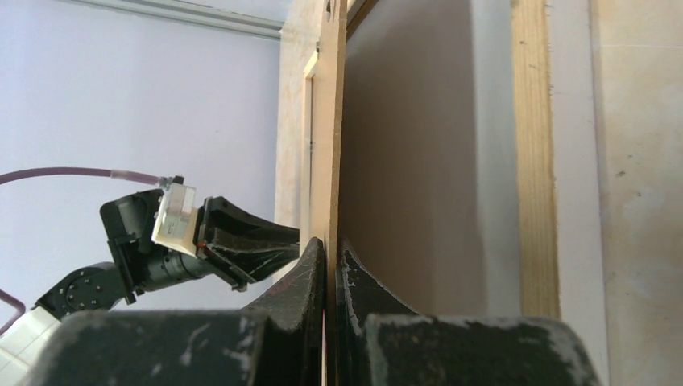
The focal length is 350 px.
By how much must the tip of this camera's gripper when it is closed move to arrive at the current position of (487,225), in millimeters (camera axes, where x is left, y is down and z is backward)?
(-71, -7, -11)

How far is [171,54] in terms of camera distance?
0.71m

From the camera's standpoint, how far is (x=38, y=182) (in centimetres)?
62.7

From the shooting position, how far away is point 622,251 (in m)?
0.11

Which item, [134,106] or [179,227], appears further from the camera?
[134,106]

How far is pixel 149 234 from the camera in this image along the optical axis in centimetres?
39.6

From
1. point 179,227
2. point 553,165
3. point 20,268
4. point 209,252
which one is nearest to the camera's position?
point 553,165

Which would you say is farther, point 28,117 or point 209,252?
point 28,117

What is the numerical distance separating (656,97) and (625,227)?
39 millimetres

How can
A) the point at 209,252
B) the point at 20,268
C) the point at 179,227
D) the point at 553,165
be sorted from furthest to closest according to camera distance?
the point at 20,268
the point at 209,252
the point at 179,227
the point at 553,165

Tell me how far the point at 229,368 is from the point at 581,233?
0.13m

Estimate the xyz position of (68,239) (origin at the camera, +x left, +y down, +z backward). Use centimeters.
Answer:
(51.0, 8.2, -64.1)

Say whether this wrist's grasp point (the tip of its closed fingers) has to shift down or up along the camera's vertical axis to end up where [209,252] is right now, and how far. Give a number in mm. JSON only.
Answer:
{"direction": "down", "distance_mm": 41}

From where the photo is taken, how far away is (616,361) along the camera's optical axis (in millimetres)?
106

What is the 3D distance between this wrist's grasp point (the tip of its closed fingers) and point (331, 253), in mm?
30

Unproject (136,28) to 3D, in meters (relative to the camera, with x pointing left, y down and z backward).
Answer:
(0.410, -0.334, -0.687)

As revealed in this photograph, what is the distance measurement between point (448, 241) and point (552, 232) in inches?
2.69

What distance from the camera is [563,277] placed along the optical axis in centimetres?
12.3

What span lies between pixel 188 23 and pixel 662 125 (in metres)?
0.82

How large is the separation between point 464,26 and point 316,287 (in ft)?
0.52

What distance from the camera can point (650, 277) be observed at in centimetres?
9.9

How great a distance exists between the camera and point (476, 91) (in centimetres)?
17.0

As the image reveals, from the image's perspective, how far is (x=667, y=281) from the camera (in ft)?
0.31

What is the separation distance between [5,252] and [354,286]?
31.31 inches

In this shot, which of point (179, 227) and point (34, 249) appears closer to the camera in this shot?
point (179, 227)

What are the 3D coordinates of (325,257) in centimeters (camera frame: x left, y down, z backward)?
(0.5, 2.1, -11.8)

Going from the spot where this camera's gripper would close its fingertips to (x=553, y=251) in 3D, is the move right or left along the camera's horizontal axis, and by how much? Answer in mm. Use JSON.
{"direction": "right", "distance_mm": 78}
